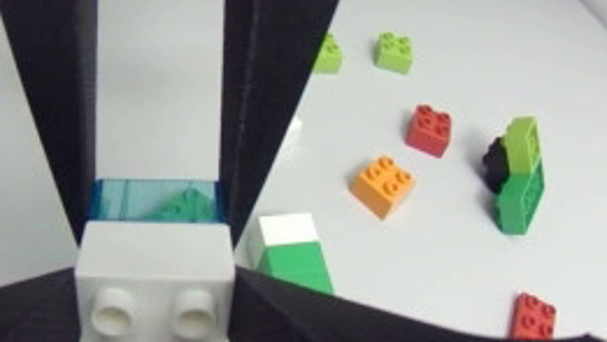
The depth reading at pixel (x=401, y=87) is 46.7 centimetres.
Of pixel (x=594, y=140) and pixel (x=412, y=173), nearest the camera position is pixel (x=412, y=173).
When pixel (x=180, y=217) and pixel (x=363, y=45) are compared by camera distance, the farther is pixel (x=363, y=45).
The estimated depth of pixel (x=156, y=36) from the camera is 43.7 centimetres.
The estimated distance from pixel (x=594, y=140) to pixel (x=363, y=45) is 26.9 centimetres.
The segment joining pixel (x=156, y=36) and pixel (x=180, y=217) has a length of 35.8 centimetres.
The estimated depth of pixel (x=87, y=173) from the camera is 10.8 centimetres.
